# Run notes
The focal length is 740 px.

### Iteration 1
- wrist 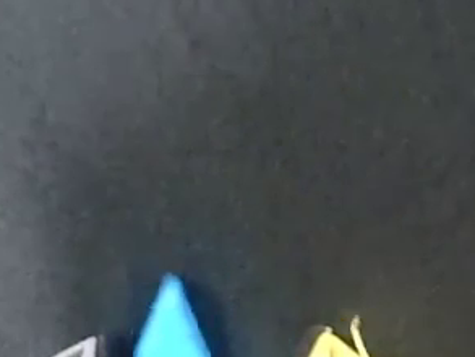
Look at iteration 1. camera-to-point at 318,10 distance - 11.3 cm.
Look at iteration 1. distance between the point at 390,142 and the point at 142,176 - 3.9 cm.

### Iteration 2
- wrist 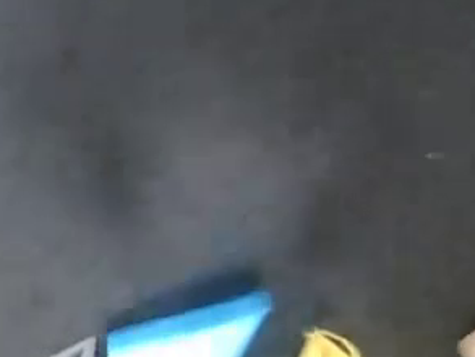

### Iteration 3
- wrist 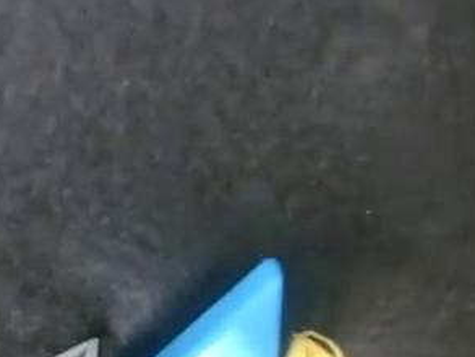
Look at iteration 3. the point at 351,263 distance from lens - 12.8 cm.
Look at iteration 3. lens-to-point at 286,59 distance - 11.4 cm.

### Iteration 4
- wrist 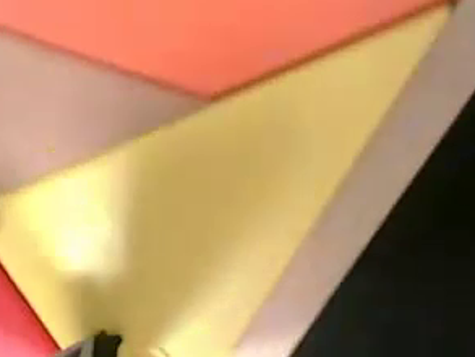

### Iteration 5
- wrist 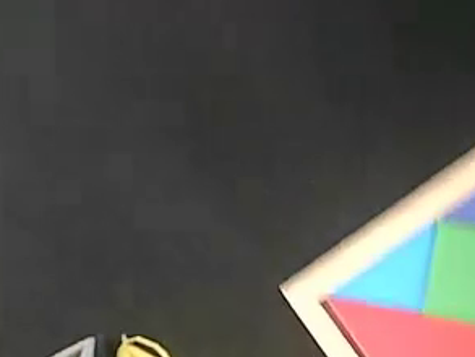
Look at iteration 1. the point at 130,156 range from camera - 12.1 cm.
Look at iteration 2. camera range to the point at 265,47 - 12.3 cm.
